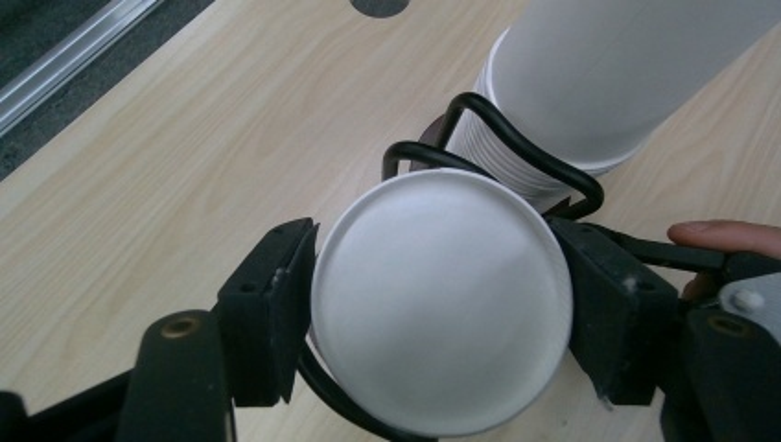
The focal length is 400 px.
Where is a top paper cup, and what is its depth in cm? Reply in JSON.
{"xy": [441, 299], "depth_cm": 8.4}
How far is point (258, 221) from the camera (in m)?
0.258
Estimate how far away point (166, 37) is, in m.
1.035
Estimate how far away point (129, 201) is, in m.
0.255
